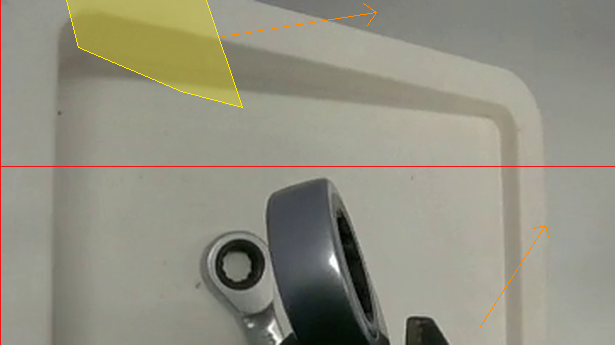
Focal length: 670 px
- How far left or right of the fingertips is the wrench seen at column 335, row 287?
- left 0.3 centimetres
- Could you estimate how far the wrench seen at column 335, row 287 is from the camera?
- about 10.2 centimetres
